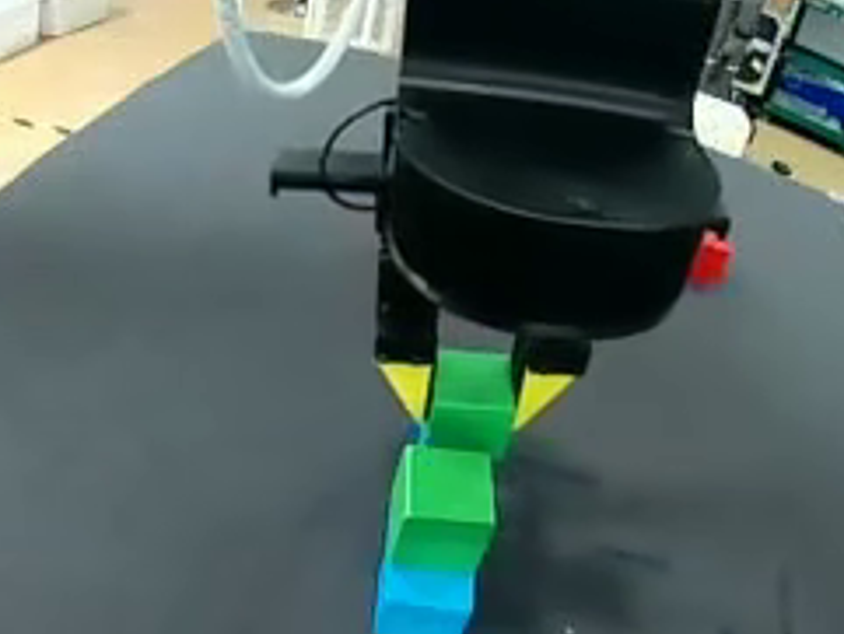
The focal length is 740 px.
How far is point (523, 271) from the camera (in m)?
0.134
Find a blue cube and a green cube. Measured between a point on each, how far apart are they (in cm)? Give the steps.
Blue cube: pixel (425, 611), depth ≈ 24.4 cm
Green cube: pixel (446, 492), depth ≈ 23.7 cm
Gap in the image plane ≈ 4.2 cm
Depth gap = 24.4 - 23.7 = 0.7 cm
Straight-line distance = √(gap in the image plane² + depth gap²) = √(4.2² + 0.7²) = 4.3 cm
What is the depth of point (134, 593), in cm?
24.9
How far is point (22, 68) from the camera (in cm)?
228.0
